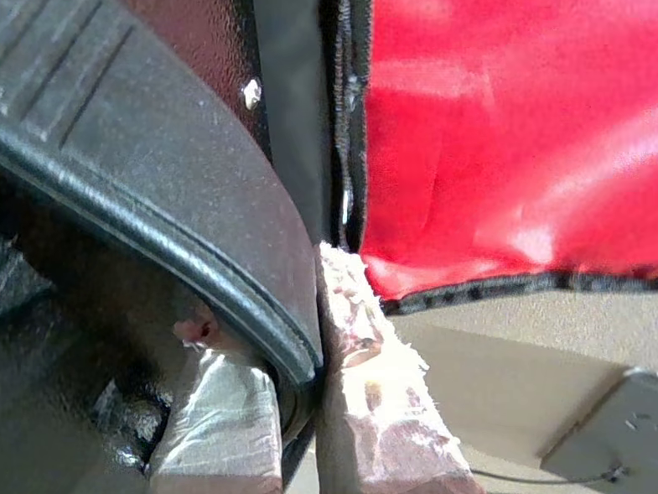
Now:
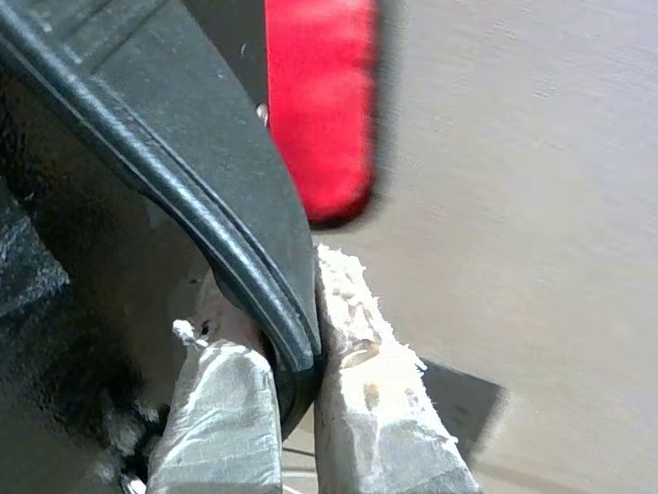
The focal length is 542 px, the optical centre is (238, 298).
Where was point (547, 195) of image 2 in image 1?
out of view
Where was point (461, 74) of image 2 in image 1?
out of view
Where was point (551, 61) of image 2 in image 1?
out of view
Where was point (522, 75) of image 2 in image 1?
out of view
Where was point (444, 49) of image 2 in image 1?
out of view
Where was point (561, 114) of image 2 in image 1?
out of view
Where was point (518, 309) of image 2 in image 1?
out of view
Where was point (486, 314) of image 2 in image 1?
out of view
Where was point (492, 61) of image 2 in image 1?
out of view
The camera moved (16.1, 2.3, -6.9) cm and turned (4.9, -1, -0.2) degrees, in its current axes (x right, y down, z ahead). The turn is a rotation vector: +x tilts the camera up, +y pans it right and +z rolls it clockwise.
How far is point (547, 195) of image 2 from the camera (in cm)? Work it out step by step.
In image 1: out of view, so can't triangulate
Depth ≈ 26.4 cm
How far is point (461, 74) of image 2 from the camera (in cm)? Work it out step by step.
In image 1: out of view, so can't triangulate
Depth ≈ 24.1 cm
